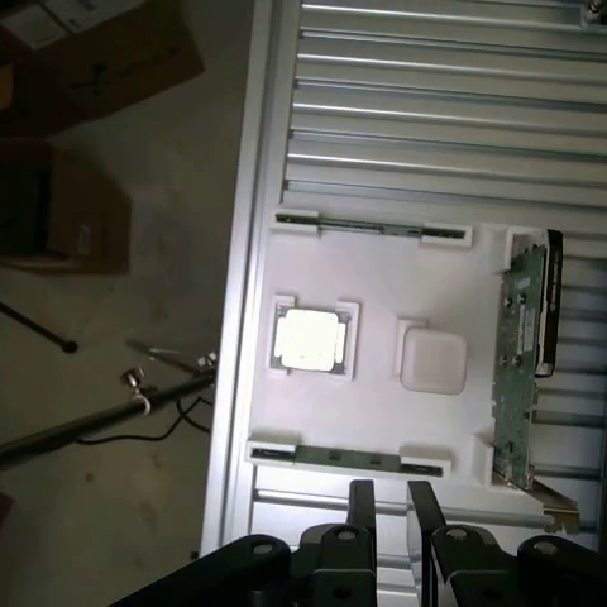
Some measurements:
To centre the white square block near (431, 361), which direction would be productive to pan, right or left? Right
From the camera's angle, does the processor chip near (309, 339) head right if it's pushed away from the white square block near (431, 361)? No
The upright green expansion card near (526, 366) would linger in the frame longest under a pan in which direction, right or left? Right
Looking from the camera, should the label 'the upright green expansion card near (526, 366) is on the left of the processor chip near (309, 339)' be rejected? Yes
